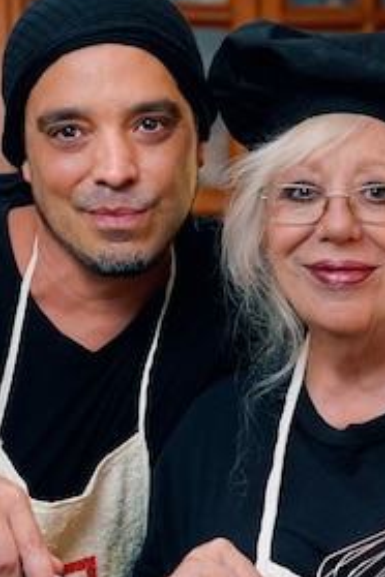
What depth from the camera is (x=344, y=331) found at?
1.61 meters

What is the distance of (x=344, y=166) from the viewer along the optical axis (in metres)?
1.61

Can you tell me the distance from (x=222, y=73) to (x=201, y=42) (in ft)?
6.80

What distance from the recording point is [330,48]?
1.60m

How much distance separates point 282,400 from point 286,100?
278mm

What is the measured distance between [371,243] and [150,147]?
10.2 inches

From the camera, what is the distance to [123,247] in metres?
1.72

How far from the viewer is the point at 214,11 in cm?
373

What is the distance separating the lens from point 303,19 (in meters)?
3.74

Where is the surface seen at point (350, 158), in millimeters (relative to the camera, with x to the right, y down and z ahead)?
(141, -116, 1613)

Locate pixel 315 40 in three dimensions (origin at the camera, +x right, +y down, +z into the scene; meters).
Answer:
(0.11, -0.22, 1.61)

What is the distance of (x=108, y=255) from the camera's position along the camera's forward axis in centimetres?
172

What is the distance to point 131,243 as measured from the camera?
5.65ft

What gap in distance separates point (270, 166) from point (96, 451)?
0.33 metres

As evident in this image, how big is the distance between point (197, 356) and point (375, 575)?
0.37 meters

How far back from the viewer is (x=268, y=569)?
1.54 metres

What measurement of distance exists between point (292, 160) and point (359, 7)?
7.21ft

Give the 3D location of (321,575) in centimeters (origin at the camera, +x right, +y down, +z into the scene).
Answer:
(11, 24, 153)
